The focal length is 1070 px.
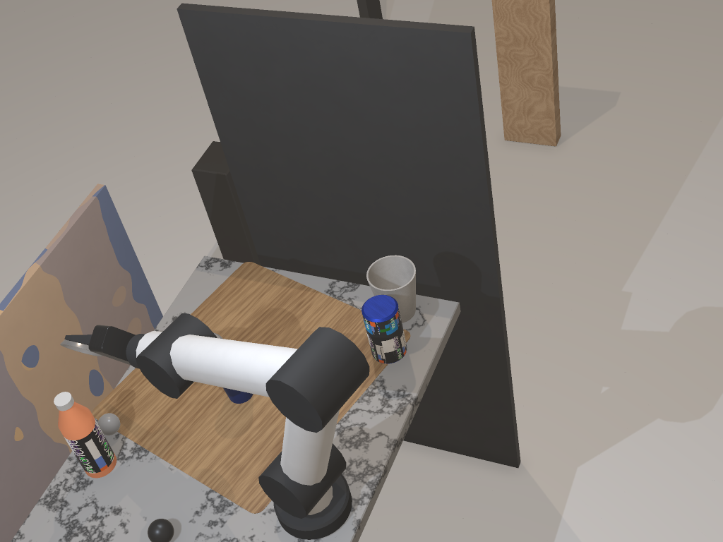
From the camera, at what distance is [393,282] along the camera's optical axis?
204.0 centimetres

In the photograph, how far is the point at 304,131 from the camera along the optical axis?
7.007 ft

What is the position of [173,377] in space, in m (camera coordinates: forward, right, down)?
(1.699, -0.299, 0.170)

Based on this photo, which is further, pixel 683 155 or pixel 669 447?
pixel 683 155

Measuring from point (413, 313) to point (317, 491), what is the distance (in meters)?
0.479

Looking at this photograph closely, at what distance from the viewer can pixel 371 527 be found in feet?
8.725

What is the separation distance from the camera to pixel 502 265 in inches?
126.78

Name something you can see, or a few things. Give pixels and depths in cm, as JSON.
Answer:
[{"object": "bottle", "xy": [84, 437], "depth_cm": 180.7}, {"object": "can", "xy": [384, 329], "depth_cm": 188.6}]

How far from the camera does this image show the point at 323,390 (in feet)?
4.520

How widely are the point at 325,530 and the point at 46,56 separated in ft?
11.035

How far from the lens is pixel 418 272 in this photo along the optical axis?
231.1 cm

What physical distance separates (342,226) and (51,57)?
268.0 cm

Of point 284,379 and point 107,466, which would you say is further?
point 107,466

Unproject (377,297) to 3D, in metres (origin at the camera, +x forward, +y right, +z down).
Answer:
(1.910, 0.028, 0.047)

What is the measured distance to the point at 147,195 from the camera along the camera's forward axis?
3748 millimetres

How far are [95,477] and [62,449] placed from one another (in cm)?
38.9

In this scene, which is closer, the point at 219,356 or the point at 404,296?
the point at 219,356

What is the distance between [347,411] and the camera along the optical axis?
74.66 inches
